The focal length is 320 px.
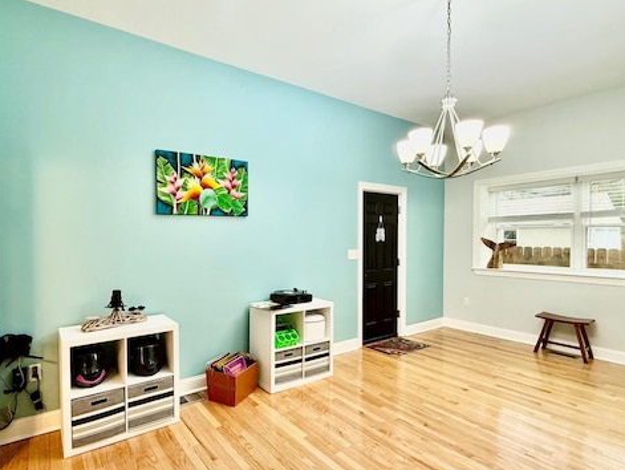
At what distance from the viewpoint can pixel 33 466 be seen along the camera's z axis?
5.35 feet

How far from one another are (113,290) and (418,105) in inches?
149

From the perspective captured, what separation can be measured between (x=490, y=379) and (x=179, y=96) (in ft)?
12.4

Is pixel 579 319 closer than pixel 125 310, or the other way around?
pixel 125 310

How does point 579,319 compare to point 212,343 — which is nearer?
point 212,343

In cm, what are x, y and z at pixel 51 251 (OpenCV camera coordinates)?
(-180, 12, 199)

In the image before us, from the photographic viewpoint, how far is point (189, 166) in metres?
2.62

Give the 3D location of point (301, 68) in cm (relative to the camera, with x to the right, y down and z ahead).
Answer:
(-13, -154, 307)

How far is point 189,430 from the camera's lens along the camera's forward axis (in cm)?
211

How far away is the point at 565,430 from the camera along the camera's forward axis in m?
2.46

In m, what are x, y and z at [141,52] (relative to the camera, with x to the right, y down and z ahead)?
(-1.36, -1.43, 2.42)

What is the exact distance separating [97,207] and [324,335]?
7.44 ft

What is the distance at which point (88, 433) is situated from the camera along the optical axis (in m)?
1.81

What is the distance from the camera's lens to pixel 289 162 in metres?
3.35

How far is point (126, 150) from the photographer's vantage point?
2.33 meters

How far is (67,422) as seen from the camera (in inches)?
67.9

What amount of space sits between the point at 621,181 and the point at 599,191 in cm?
20

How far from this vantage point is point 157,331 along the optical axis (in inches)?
81.4

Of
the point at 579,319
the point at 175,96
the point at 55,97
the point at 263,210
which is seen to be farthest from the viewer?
the point at 579,319

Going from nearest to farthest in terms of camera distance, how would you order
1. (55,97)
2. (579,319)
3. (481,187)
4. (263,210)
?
(55,97)
(263,210)
(579,319)
(481,187)

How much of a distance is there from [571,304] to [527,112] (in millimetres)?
2359

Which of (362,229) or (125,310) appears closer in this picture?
(125,310)

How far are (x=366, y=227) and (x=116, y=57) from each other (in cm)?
308
